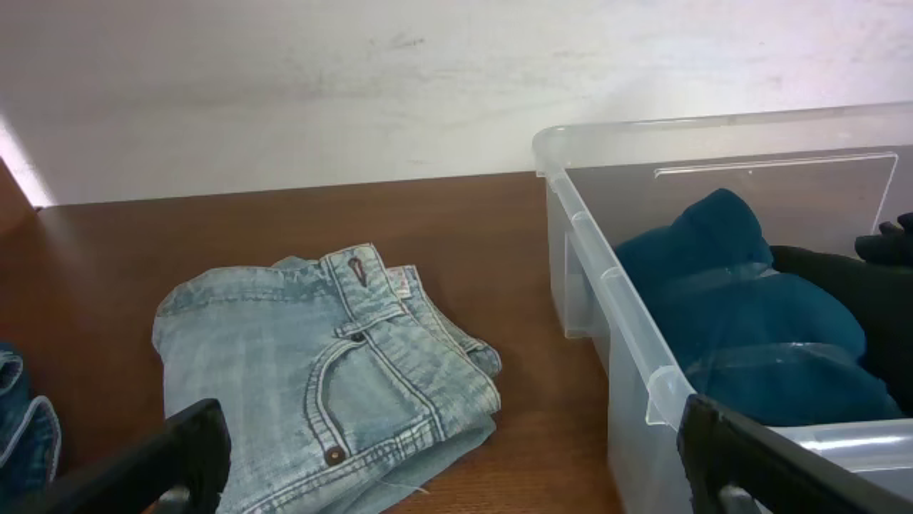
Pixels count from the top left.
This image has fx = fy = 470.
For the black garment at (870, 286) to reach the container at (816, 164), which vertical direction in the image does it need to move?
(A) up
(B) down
A
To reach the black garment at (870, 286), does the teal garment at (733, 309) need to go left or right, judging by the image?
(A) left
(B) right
B
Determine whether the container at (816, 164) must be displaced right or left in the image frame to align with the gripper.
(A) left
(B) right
A
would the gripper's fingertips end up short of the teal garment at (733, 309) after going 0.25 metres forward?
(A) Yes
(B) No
B
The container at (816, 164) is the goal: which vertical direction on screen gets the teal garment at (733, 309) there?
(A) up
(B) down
A
